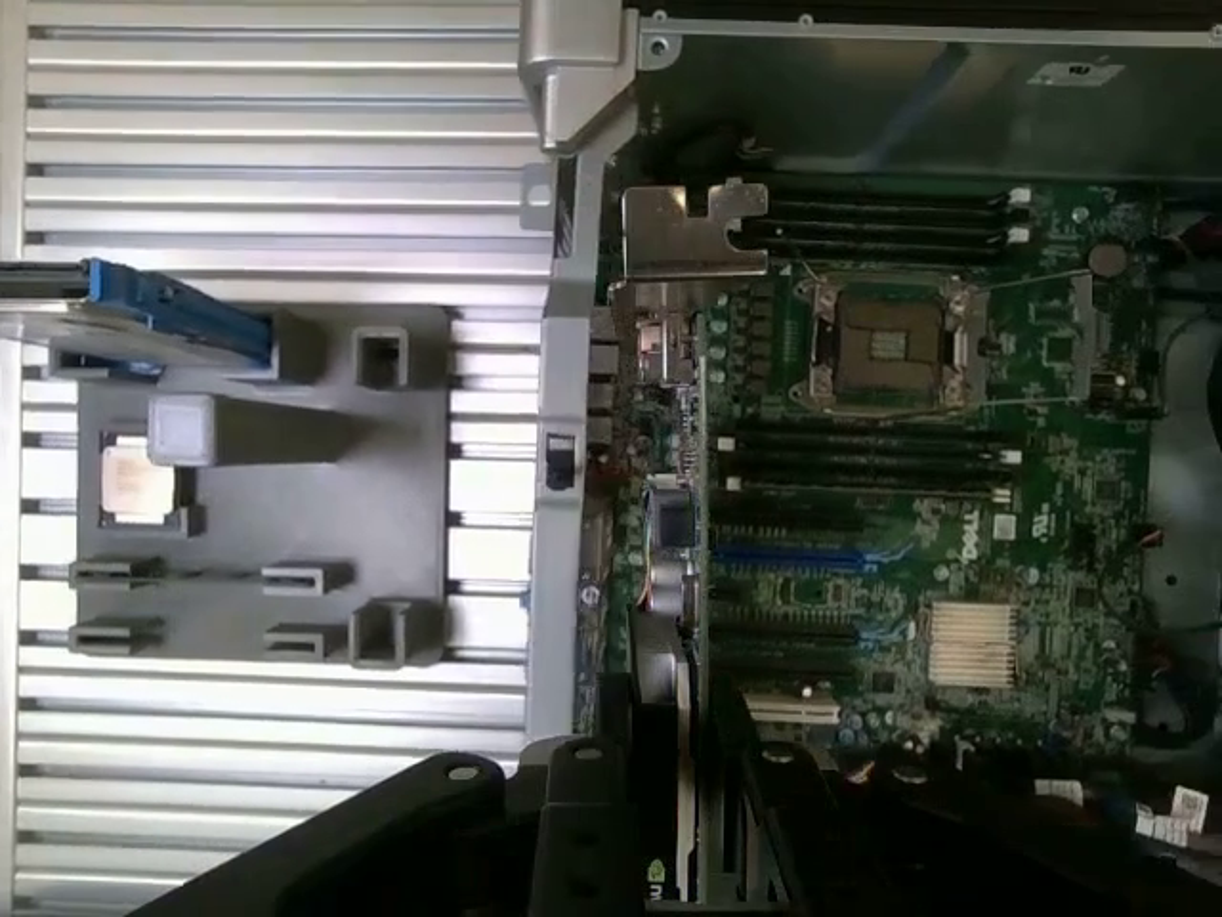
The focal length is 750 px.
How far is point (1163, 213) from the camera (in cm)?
39.6
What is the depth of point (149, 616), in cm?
43.1
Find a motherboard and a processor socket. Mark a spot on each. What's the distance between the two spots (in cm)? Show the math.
Motherboard: at (881, 501), depth ~ 40.1 cm
Processor socket: at (898, 339), depth ~ 39.8 cm
Difference across the image ~ 8.7 cm
Depth difference = 40.1 - 39.8 = 0.3 cm
Total distance = sqrt(difference across the image**2 + depth difference**2) = sqrt(8.7**2 + 0.3**2) = 8.7 cm
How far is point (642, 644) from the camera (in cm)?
14.3
